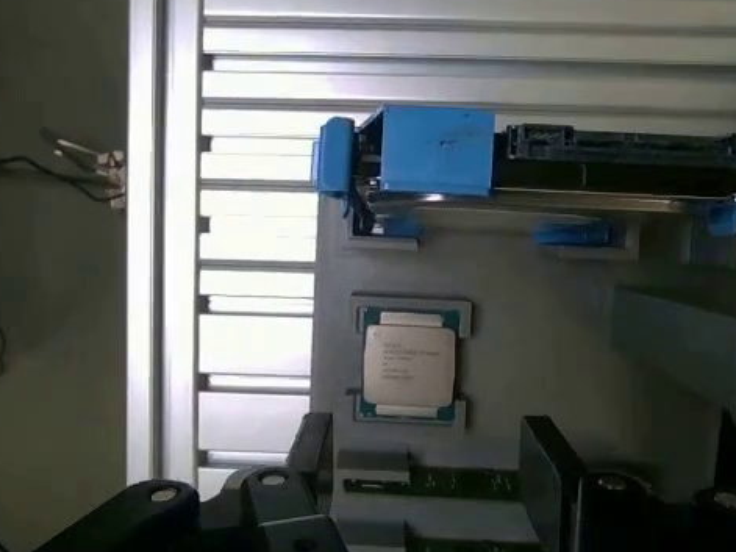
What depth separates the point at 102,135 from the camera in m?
1.098

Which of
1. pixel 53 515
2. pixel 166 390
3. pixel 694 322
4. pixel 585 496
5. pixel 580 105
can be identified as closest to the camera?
pixel 585 496

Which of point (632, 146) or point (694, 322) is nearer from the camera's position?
point (632, 146)

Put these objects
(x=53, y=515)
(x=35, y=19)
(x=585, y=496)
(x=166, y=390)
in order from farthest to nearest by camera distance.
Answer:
(x=53, y=515), (x=35, y=19), (x=166, y=390), (x=585, y=496)

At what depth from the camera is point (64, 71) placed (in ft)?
3.587

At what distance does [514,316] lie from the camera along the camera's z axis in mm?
297

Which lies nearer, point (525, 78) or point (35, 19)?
point (525, 78)

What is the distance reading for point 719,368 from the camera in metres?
0.185

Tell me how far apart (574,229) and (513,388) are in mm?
82

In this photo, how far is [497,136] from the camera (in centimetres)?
14.9

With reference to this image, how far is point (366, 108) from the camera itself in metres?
0.301

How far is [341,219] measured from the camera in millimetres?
296

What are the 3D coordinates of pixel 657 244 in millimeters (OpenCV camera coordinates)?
(138, -15, 291)

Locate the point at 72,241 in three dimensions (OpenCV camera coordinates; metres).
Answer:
(-0.545, -0.064, 1.135)

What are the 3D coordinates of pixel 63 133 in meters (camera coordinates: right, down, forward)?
(-0.549, -0.257, 1.102)

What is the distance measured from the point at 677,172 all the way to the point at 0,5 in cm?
128.7

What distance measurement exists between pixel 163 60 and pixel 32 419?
3.553 ft

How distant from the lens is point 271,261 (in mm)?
309

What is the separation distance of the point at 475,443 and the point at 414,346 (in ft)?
0.197

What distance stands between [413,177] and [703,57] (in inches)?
9.06

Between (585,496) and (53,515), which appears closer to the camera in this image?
(585,496)

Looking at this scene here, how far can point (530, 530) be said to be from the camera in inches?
11.85

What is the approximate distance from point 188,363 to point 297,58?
0.162 metres
